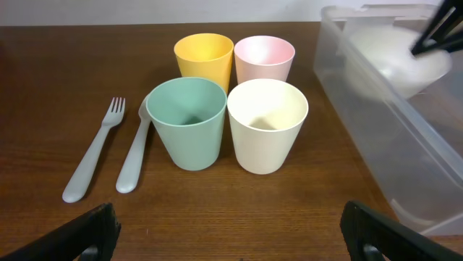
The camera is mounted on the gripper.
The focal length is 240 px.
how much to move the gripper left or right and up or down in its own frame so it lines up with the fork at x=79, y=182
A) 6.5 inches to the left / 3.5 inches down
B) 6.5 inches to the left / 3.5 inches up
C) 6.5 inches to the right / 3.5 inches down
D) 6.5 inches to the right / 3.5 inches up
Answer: A
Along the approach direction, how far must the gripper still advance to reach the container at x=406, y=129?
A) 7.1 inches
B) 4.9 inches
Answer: B
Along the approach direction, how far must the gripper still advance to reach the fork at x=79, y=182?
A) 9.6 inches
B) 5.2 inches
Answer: B
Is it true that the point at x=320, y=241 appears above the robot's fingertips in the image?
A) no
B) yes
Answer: A
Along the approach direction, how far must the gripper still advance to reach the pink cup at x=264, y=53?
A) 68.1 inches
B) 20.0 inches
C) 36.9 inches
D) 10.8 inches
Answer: D
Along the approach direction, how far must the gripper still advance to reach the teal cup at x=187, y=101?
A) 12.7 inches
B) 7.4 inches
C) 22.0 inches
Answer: B
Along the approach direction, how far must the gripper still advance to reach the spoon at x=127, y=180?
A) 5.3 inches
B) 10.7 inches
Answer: A
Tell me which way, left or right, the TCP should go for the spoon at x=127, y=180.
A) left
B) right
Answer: A
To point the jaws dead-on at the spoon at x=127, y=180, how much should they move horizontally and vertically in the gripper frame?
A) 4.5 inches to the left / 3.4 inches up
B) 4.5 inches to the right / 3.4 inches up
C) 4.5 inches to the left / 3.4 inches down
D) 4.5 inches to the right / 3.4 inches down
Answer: C
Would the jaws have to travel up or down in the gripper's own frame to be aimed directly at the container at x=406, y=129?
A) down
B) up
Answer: A
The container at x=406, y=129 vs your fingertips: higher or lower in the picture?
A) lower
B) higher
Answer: B
